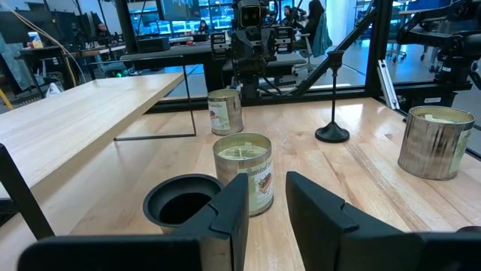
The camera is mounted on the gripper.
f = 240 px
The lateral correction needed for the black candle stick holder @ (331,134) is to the right.
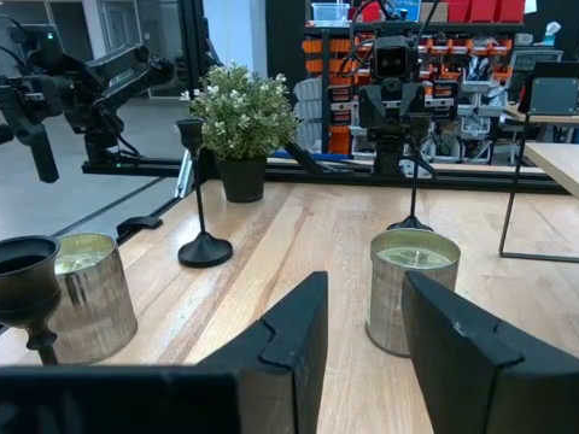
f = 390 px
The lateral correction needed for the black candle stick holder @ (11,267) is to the left.
